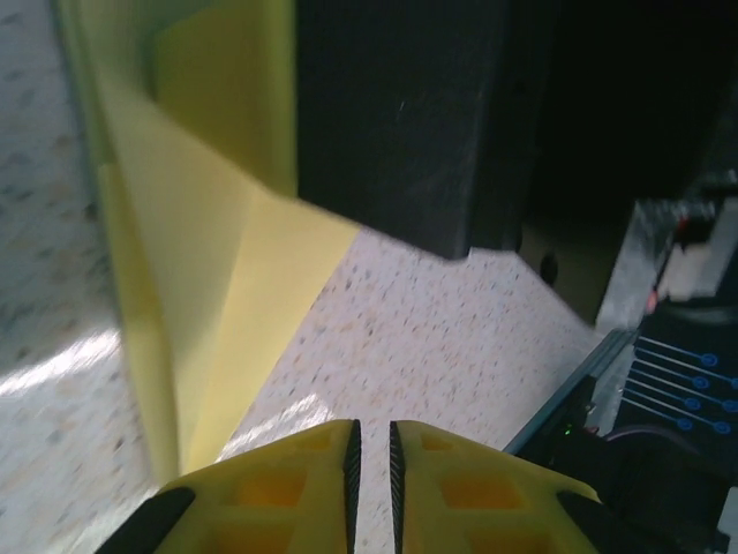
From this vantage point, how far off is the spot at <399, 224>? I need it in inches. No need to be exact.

That's 3 inches.

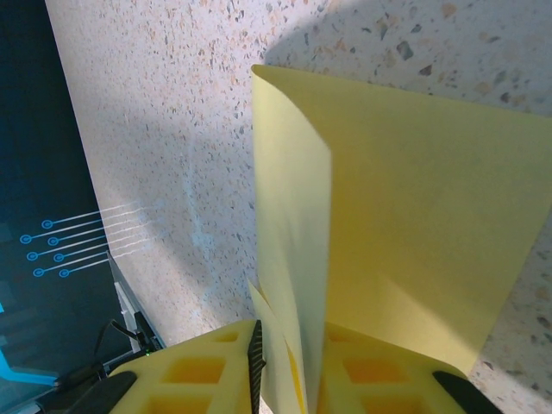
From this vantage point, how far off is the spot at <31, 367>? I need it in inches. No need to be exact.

That's 28 inches.

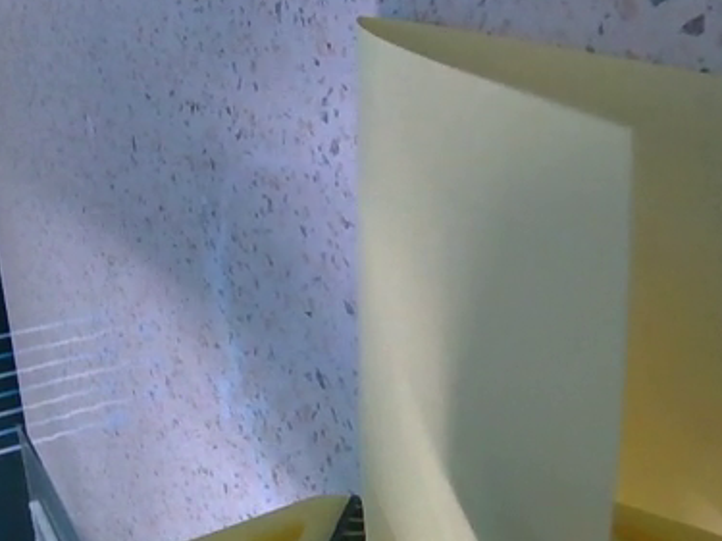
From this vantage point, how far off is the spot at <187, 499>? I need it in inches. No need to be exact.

That's 12 inches.

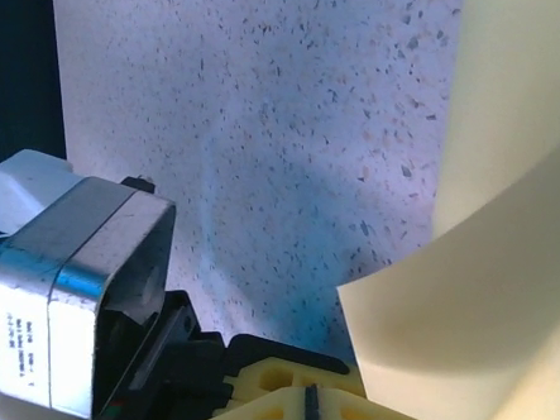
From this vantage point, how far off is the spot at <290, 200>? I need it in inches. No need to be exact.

That's 8 inches.

